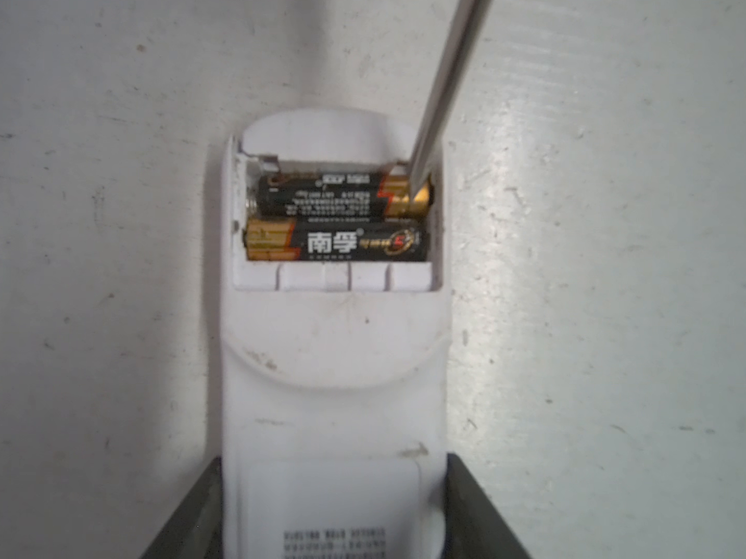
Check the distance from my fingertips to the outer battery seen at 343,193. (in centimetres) 7.1
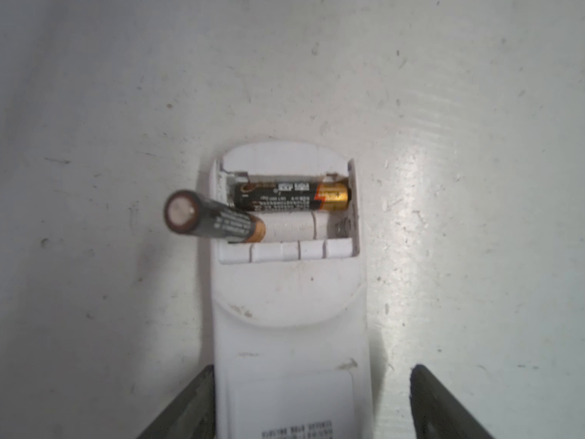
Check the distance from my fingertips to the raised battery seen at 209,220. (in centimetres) 6.7
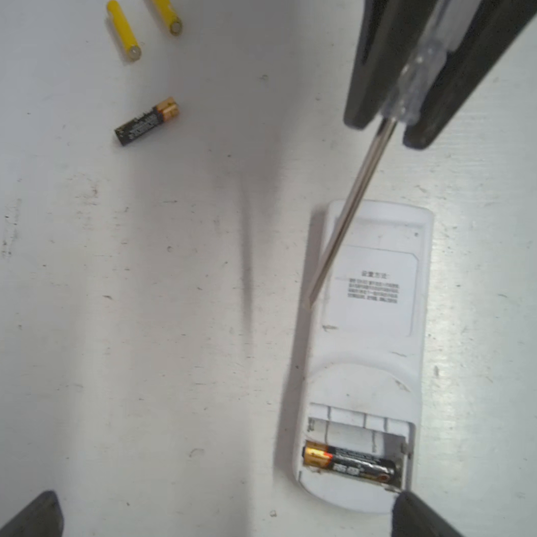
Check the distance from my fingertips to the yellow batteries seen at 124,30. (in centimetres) 28.2
